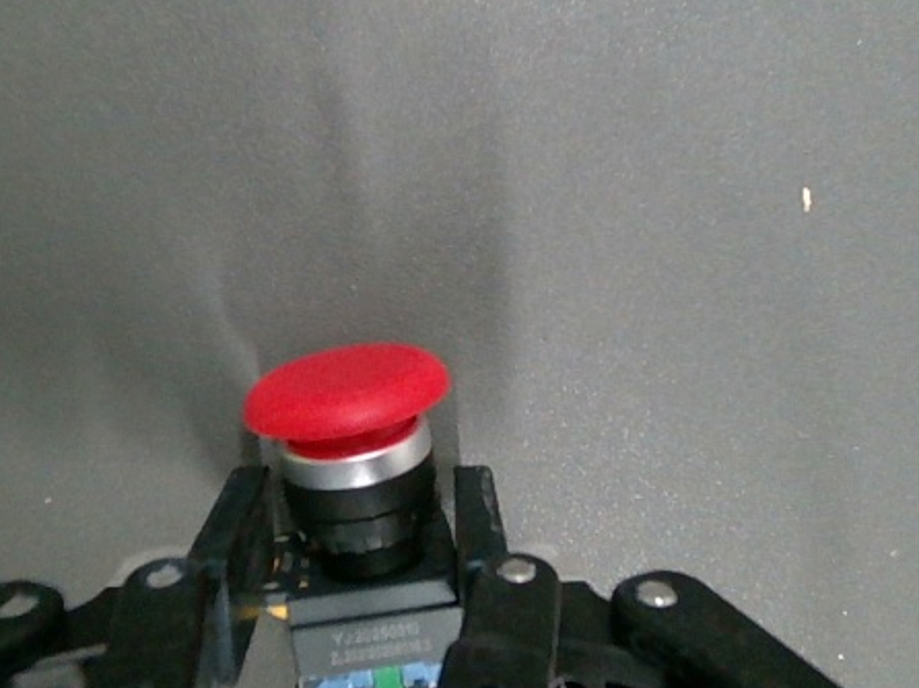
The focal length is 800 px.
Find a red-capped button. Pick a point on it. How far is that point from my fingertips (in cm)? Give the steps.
Where the fingertips would meet: pixel (364, 547), depth ≈ 16.4 cm
Red-capped button: pixel (345, 392), depth ≈ 14.4 cm
Ahead = object depth - fingertip depth = 14.4 - 16.4 = -2.0 cm
Right of the fingertips ≈ -0.2 cm
Down from the fingertips ≈ -3.6 cm
Distance = sqrt(ahead^2 + right^2 + down^2) = sqrt((-2.0)^2 + (-0.2)^2 + (-3.6)^2) = 4.1 cm
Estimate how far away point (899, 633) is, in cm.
18.1
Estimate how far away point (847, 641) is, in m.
0.181
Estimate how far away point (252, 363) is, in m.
0.173
